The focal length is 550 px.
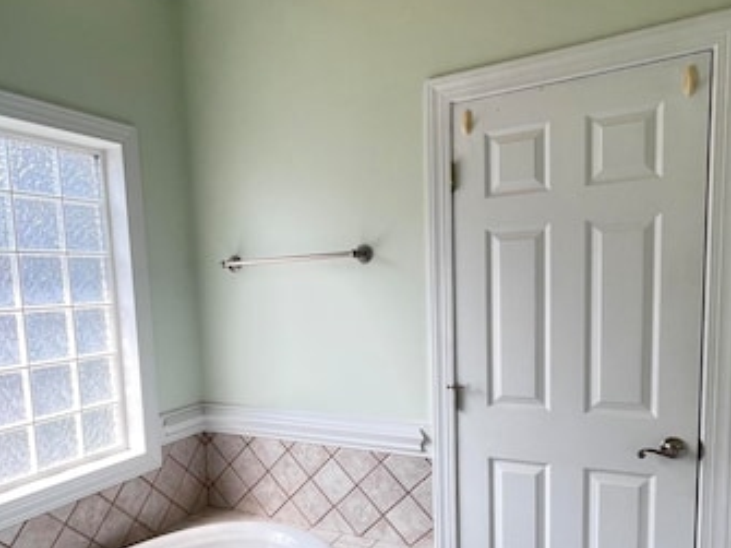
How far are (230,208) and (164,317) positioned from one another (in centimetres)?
53

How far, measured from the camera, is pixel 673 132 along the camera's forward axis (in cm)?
172

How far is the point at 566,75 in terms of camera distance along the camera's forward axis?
182 centimetres

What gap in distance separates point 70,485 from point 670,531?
1923 millimetres

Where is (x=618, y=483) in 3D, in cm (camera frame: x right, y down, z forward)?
(76, 66, 174)

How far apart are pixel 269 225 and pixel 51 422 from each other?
1.11 m

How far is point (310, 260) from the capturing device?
2.13 meters

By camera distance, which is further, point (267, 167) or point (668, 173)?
point (267, 167)

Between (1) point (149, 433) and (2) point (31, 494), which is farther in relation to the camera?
(1) point (149, 433)

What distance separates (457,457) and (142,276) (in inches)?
54.1

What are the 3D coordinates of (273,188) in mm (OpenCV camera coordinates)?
(-382, -318, 2227)

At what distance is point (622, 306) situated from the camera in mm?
1744

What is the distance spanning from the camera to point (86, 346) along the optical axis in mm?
1990

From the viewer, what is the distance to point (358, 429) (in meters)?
2.06

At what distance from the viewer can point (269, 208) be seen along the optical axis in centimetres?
223

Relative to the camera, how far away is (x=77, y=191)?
2037 mm

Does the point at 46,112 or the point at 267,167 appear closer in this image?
the point at 46,112

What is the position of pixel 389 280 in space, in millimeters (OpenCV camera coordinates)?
(68, 40, 2037)

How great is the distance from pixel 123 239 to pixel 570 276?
62.6 inches

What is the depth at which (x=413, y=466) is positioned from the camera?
199cm

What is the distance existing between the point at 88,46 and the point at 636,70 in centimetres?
177
